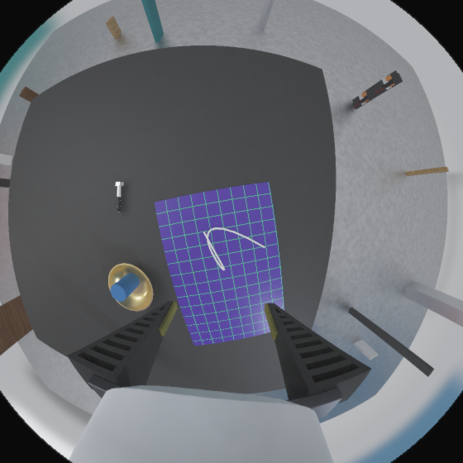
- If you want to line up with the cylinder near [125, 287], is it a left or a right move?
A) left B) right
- A
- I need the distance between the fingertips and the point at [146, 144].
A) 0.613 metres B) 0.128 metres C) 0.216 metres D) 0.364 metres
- D
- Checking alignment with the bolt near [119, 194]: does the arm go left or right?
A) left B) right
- A
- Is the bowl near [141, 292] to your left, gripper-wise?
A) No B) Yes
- B
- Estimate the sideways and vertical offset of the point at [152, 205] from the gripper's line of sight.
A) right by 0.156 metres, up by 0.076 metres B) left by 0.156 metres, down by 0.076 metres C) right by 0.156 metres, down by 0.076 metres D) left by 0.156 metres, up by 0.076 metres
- D
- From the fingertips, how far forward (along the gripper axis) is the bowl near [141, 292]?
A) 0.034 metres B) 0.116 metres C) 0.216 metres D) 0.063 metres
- C
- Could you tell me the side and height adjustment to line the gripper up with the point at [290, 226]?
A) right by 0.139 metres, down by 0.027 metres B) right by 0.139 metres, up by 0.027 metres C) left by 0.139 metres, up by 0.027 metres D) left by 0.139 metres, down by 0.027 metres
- B
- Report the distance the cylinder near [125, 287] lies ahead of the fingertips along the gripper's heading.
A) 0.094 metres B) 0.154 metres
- B
